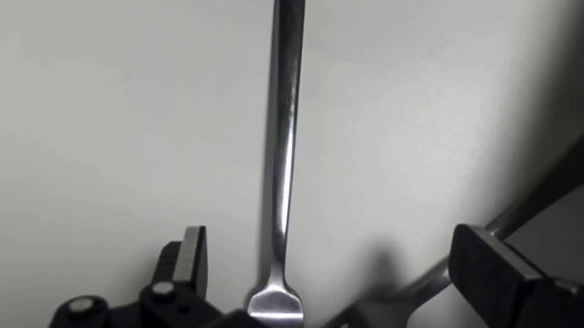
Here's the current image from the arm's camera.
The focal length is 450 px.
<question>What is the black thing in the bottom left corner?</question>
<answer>A gripper finger</answer>
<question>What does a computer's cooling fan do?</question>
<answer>Moves heat away from components</answer>
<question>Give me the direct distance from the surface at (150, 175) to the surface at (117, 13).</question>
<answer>around 3 inches</answer>
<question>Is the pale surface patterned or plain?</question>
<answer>It looks plain and smooth, with some soft shadows.</answer>
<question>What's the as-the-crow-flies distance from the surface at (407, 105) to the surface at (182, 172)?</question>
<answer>around 4 inches</answer>
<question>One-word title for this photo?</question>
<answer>Cutlery</answer>
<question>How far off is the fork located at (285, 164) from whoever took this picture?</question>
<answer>around 8 inches</answer>
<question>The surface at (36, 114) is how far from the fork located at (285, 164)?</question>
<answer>around 5 inches</answer>
